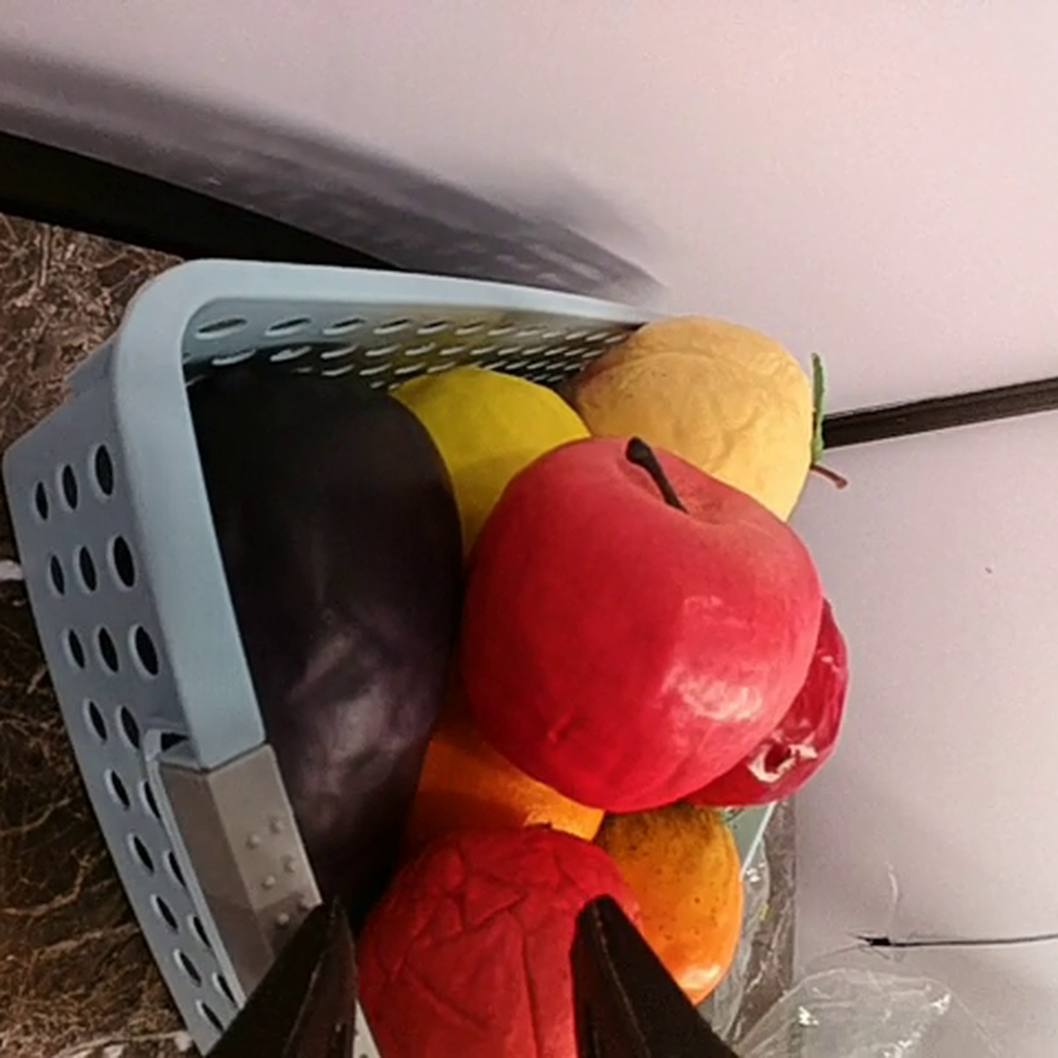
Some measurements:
**Question:** the red apple at pixel (644, 607) how wide
Report lengths in centimetres. Roughly is fine. Just the number.
**Answer:** 7

**Question:** Depth reading at the red apple at pixel (644, 607) (centimetres)? Roughly is fine. Just the number.
**Answer:** 12

**Question:** Measure the straight-line distance from the basket at pixel (115, 666) to the red apple at pixel (644, 607). Report lengths in centimetres. Roughly is fine. Just the number.
**Answer:** 9

**Question:** Please report the distance between the lens and the food at pixel (713, 391). Report lengths in centimetres. Roughly is fine. Just the number.
**Answer:** 19

